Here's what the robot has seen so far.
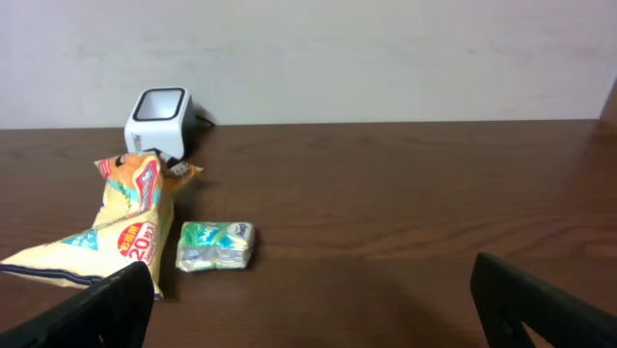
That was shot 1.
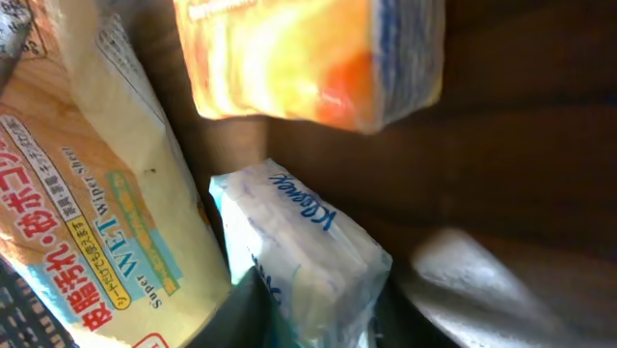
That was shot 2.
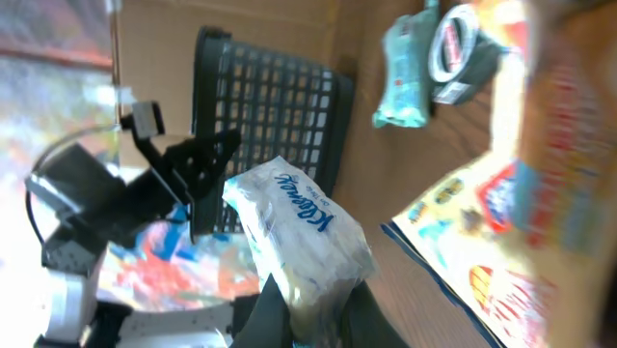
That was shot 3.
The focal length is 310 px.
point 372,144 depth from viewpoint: 45 cm
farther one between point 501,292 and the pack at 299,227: Point 501,292
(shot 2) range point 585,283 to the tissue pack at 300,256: 6 cm
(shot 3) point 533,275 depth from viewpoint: 12 cm
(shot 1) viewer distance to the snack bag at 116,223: 28 cm
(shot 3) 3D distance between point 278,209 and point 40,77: 117 cm
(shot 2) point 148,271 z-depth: 12 cm
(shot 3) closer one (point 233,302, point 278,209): Point 278,209
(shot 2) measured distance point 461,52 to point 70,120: 13 cm
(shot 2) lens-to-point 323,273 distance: 7 cm
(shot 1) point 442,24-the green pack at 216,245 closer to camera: The green pack at 216,245
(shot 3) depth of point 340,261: 8 cm
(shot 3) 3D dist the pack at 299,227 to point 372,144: 39 cm
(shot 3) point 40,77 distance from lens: 92 cm
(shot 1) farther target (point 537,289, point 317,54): Point 317,54
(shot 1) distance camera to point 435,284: 29 cm
